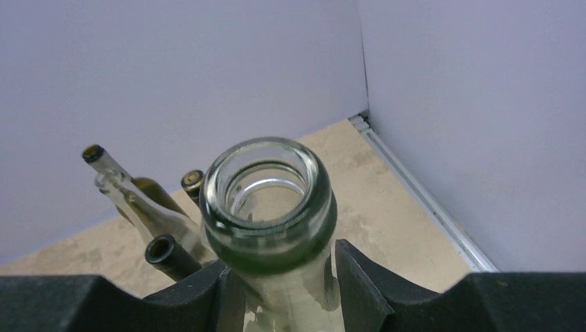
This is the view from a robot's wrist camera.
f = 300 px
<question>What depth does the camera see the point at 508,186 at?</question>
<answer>~39.5 cm</answer>
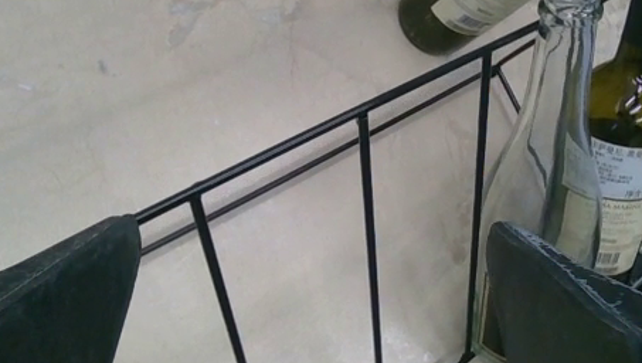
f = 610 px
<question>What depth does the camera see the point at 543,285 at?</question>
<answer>~11.0 cm</answer>
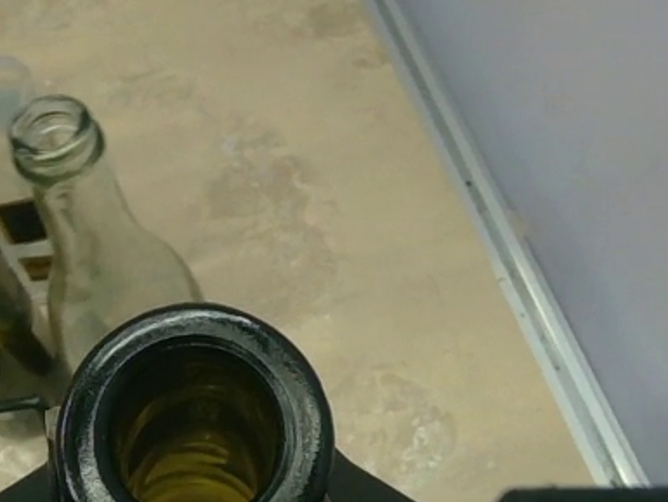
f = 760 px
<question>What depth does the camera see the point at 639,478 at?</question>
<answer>~52.8 cm</answer>
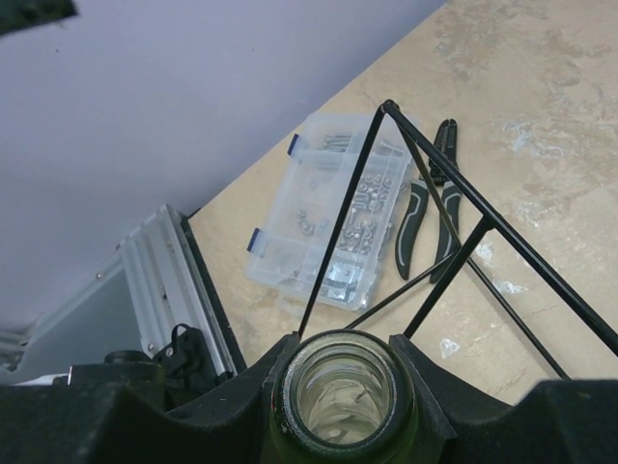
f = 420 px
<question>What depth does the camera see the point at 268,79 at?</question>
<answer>~53.4 cm</answer>
